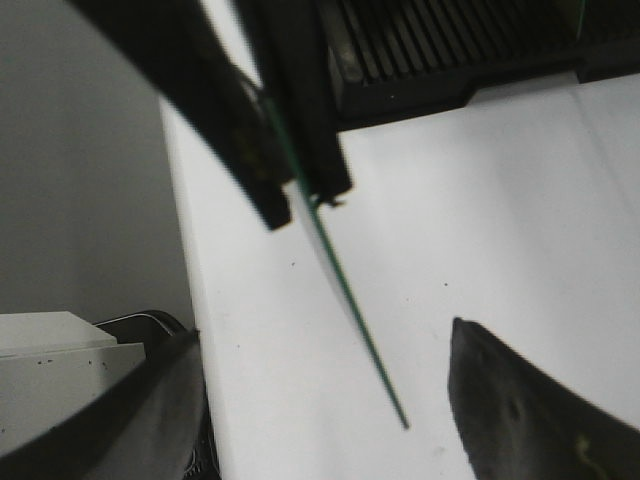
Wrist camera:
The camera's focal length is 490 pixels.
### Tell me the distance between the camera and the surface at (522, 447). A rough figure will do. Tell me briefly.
Approximately 0.08 m.

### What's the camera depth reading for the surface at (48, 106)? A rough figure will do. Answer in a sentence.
The camera is 1.06 m from the surface at (48, 106).

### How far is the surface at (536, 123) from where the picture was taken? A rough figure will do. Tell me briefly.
Estimated at 0.32 m.

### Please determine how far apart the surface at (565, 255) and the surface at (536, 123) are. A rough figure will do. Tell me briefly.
Straight line: 0.09 m.

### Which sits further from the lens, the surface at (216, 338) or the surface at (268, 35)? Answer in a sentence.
The surface at (216, 338) sits farther back.

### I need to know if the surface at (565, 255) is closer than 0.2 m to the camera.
No.

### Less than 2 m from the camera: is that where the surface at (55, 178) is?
Yes.

